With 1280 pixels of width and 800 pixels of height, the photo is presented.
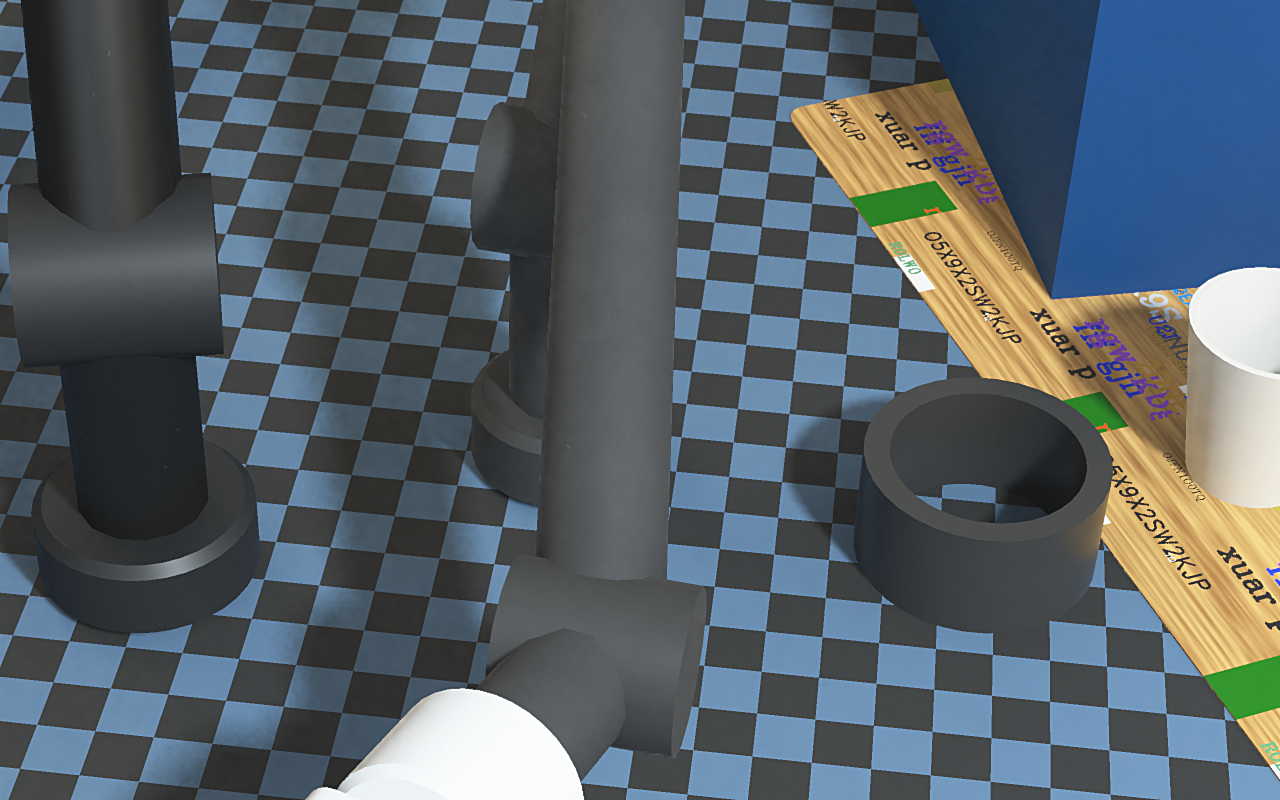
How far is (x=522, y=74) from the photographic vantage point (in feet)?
4.363

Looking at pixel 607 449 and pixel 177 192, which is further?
pixel 177 192

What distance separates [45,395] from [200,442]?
14.7 centimetres

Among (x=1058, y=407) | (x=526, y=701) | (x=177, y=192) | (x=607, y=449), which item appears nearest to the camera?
(x=526, y=701)

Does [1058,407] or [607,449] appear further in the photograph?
[1058,407]

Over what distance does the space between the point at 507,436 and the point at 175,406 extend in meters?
0.145

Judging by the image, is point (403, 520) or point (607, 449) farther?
point (403, 520)

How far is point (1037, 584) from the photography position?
3.386 ft

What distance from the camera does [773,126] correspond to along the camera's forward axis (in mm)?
1303

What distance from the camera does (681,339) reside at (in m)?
1.176

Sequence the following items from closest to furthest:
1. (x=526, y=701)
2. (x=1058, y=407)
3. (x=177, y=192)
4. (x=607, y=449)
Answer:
(x=526, y=701) < (x=607, y=449) < (x=177, y=192) < (x=1058, y=407)

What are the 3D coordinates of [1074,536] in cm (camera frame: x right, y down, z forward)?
(16.3, 5.1, 102.6)

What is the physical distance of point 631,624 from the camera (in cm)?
85.6

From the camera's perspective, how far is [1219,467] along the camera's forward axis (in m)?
1.094

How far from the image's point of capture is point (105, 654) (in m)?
1.020

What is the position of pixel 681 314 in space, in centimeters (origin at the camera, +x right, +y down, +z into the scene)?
(1.8, -3.7, 118.9)

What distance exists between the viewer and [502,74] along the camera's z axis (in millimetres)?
1329

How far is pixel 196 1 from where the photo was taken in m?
1.370

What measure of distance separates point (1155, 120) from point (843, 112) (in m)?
0.202

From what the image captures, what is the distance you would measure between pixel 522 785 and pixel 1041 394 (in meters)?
0.369

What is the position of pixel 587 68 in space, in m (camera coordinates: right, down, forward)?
(-0.019, -0.117, 0.963)

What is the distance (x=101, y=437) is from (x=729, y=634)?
0.247 metres
